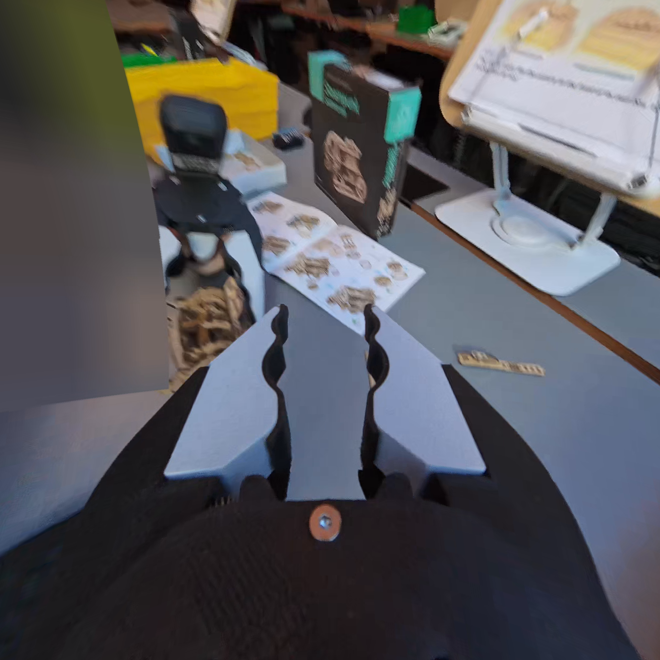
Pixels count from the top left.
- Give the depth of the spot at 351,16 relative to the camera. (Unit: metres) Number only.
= 1.915
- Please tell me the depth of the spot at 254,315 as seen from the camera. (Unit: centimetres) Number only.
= 26.4
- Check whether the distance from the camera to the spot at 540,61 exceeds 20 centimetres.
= Yes
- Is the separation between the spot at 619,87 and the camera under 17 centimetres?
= No
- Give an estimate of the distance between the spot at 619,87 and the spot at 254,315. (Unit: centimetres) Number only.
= 38.0
